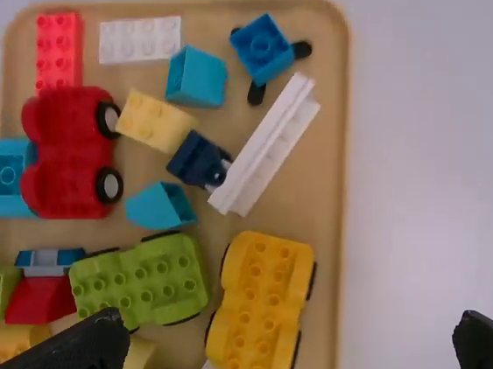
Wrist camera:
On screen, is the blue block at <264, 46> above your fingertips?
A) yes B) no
A
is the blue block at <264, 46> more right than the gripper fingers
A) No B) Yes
A
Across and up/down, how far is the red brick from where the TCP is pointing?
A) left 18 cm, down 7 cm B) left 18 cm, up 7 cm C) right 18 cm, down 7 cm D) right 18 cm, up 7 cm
B
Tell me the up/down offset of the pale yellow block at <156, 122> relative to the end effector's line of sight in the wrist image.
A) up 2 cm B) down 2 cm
A
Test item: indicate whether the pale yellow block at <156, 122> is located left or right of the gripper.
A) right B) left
B
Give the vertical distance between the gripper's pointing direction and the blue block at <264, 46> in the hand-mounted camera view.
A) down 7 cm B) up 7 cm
B
